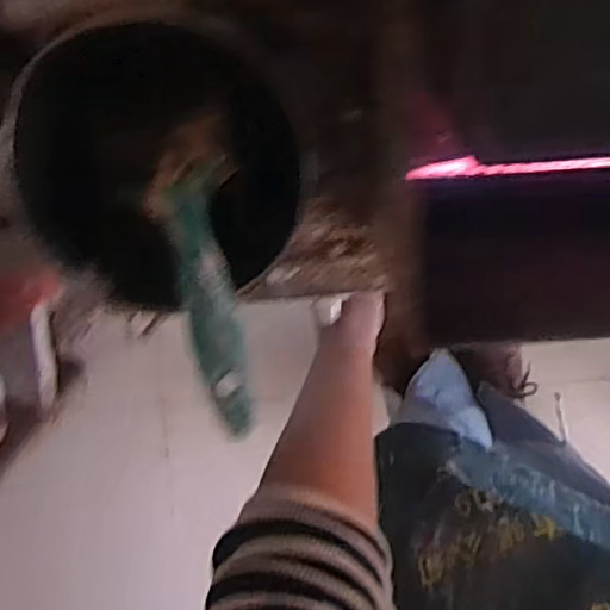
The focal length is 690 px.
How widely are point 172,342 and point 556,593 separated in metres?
0.760

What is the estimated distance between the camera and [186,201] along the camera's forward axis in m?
0.333

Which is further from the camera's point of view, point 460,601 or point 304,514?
point 460,601

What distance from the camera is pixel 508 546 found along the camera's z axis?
0.582 meters

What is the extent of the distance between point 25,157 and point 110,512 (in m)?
0.980

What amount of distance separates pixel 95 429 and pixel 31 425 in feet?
0.895

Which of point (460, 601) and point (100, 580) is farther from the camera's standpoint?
point (100, 580)

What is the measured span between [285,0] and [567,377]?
95.5 cm

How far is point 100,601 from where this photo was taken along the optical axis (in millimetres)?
1177

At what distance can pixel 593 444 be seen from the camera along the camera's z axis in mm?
1147

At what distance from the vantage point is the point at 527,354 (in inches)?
42.66

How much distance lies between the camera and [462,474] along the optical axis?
667mm

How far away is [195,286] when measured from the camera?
12.52 inches

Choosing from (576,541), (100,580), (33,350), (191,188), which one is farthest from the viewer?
(100,580)

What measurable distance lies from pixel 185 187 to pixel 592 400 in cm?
96.8

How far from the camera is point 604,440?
115.1 centimetres

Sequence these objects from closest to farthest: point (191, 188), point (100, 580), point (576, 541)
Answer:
point (191, 188), point (576, 541), point (100, 580)

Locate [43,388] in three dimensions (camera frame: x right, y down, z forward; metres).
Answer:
(-0.360, 0.111, 0.969)

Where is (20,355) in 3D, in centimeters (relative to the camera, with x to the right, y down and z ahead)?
(-38.8, 6.4, 95.4)

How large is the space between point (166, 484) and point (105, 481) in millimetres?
98

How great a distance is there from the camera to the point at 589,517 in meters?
0.726

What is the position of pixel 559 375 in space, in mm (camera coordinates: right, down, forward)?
(400, 107, 1098)
